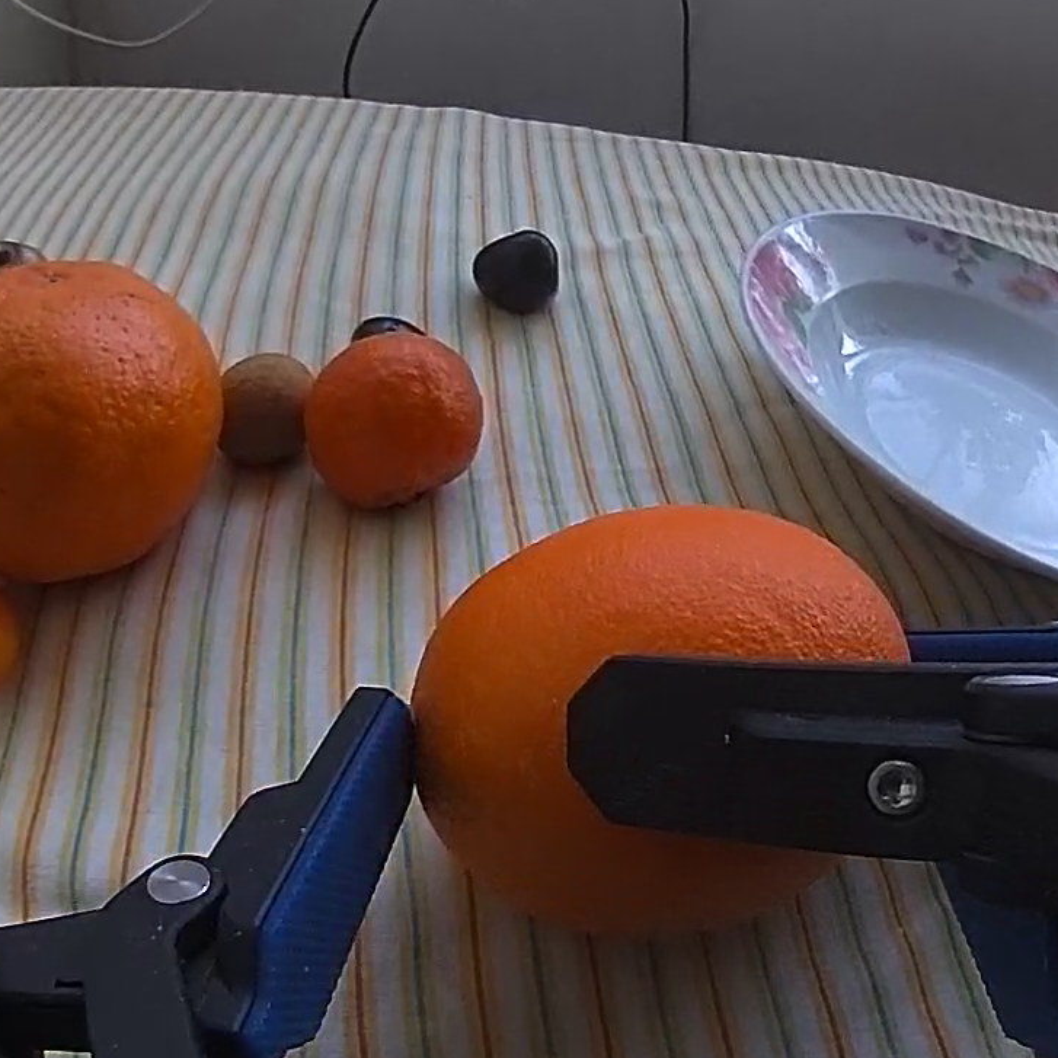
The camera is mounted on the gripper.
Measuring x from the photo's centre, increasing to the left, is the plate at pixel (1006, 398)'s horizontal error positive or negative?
negative
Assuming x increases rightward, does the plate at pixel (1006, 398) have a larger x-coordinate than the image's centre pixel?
yes
